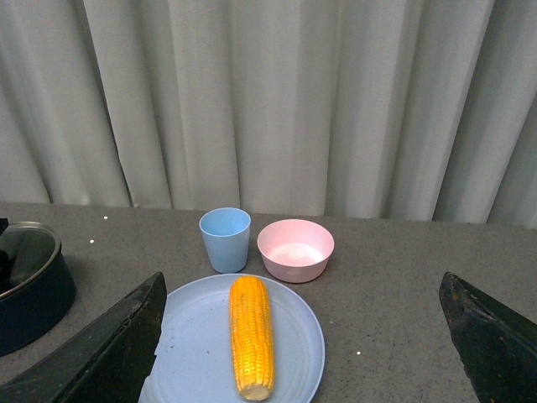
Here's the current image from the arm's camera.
[INFO] the plate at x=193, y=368 lateral side relative to the gripper: left
[INFO] the corn left or right of hand: left
[INFO] TCP vertical move in camera frame for the corn: down
